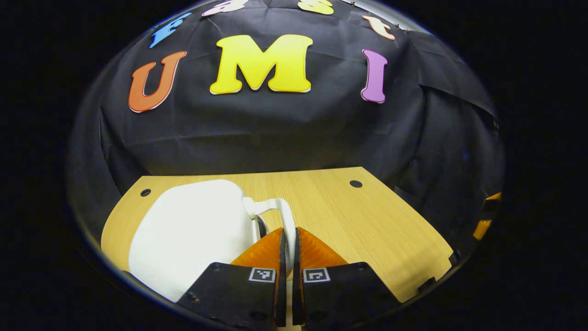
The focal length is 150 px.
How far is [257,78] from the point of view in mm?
366

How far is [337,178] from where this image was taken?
1.782ft

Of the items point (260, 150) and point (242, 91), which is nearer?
point (242, 91)

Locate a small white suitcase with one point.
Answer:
[192,234]

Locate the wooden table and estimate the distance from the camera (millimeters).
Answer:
[358, 230], 319 millimeters

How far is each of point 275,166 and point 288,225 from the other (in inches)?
16.50

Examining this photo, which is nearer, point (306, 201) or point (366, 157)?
point (306, 201)

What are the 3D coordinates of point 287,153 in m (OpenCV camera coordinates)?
(-0.021, -0.054, 0.516)

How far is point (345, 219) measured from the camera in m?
0.357

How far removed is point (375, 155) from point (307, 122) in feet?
1.219

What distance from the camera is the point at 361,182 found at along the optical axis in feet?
1.721

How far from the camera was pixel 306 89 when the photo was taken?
1.358ft

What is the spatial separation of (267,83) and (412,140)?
2.630 feet

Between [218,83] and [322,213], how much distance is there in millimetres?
550

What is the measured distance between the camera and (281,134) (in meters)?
0.474

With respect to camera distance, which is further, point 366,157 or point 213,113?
point 366,157

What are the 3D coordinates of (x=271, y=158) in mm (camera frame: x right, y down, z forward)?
(-77, -34, 515)

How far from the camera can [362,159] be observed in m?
0.597

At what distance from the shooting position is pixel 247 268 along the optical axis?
0.060 metres
